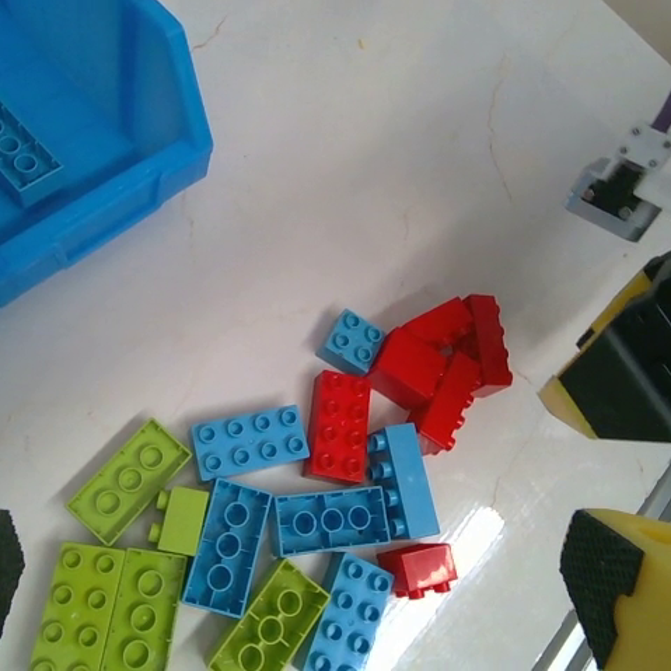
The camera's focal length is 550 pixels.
**Pushing the green brick @ x=111, y=502 in a straight line until it touches the red lego @ x=341, y=397: which way does the green brick @ x=111, y=502 travel in the camera's view, right or left?**
right

**Which direction, as seen by the camera, would carry the blue brick @ x=219, y=579 toward the green brick @ x=111, y=502 rather than away from it: left or right?**
left

**If I poke the right side of the red lego @ x=341, y=397, as seen in the image, does it move closer to the blue brick @ x=219, y=579?**
yes

